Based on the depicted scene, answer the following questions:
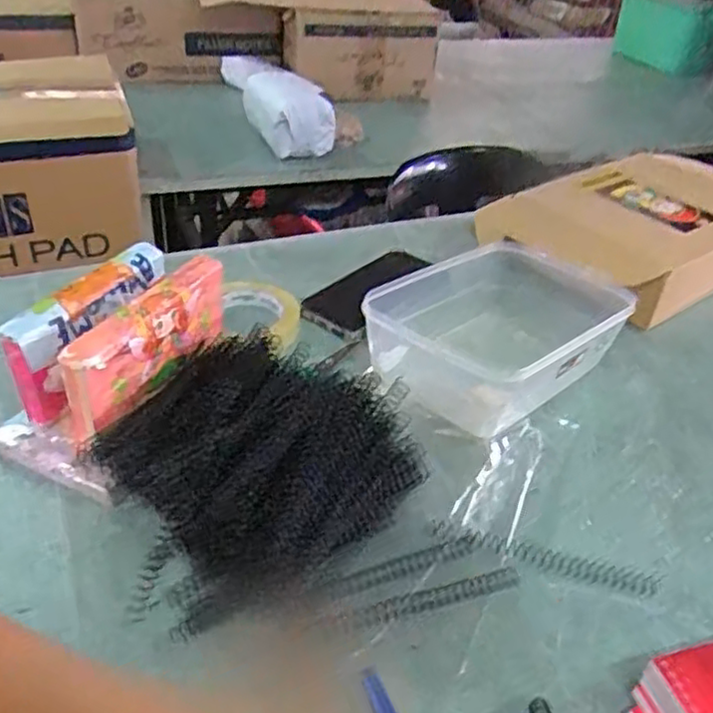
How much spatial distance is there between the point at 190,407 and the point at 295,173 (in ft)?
3.060

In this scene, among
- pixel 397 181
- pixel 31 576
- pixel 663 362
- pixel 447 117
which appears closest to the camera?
pixel 31 576

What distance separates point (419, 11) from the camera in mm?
1726

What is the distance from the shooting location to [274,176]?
4.407ft

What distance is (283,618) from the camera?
0.436 meters

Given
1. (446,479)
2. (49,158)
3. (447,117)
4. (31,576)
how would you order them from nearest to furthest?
(31,576)
(446,479)
(49,158)
(447,117)

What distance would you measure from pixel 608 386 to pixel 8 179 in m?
0.926

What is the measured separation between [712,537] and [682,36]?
212.4 cm

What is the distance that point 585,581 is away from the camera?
477mm

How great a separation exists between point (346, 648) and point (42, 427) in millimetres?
277

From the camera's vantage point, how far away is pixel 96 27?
1647 mm

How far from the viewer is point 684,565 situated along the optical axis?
0.491 meters

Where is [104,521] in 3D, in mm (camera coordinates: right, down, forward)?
(-176, 115, 487)

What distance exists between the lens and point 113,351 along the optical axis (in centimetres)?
47.4

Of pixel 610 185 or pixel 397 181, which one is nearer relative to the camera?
pixel 610 185

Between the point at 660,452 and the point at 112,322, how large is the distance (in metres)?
0.450

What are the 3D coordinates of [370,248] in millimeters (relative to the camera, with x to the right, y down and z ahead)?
(17, -127, 823)

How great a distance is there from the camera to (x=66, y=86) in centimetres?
118.9

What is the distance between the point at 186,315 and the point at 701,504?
424 millimetres

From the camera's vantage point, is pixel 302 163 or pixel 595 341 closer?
pixel 595 341

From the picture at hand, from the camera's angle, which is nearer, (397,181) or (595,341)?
(595,341)

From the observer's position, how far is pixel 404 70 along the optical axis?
1696 millimetres

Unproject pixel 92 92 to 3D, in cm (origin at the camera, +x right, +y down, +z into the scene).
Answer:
(-44.6, -44.6, 117.8)
